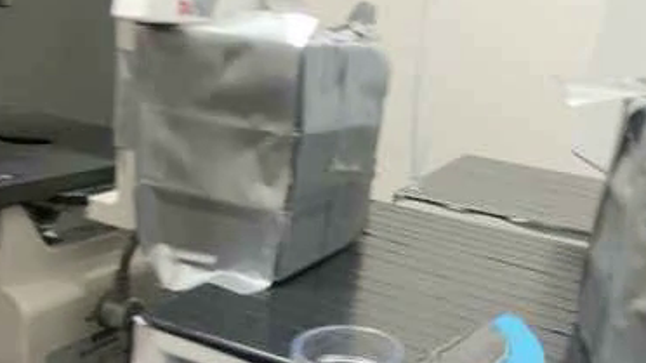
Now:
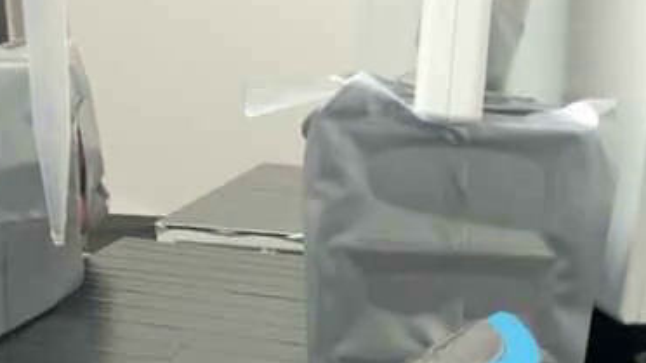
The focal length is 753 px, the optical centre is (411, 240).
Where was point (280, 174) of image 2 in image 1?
[486, 165]
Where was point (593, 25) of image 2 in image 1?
out of view
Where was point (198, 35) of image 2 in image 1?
[401, 31]
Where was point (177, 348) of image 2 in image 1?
[455, 293]
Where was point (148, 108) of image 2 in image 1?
hidden
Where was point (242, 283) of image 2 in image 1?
[488, 251]
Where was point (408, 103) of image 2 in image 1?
out of view
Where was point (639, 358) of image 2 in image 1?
out of view
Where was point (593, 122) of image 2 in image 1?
out of view
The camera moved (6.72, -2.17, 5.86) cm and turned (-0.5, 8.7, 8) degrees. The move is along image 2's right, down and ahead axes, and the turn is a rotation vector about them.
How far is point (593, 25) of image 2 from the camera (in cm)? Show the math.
In image 1: out of view, so can't triangulate
Depth by eye ≈ 27.0 cm
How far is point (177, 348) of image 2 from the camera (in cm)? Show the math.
In image 1: (455, 293)
Lens distortion: small
With the camera's turn undone = (455, 293) rotated by (0.5, -8.7, -8) degrees = (347, 288)
Parallax in x = 347 − 177 = 170 px
Pixels from centre = 347 − 411 = -64 px
Depth = (focal length × move right − pixels from centre × move ahead) / parallax = (753 × 6.72 − (-64) × 5.86) / 170 = (5060.16 − (-375.04)) / 170 = 5435.2 / 170 = 32.0 cm
